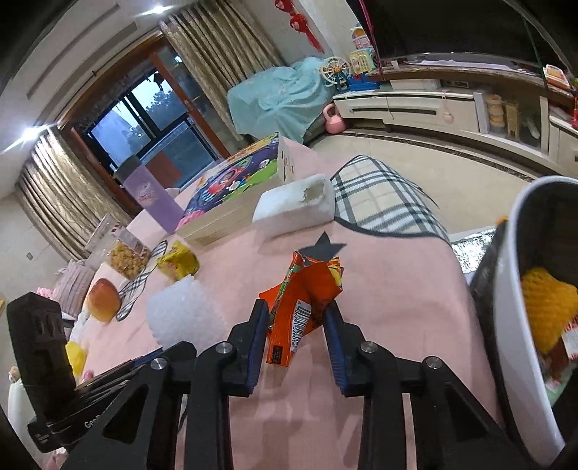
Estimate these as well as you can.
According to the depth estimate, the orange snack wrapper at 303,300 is 10.8 centimetres from the camera.
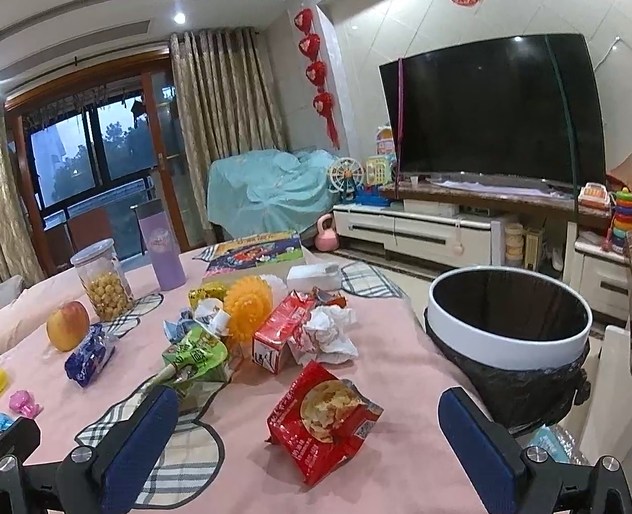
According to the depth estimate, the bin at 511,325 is 37.9 centimetres from the camera.
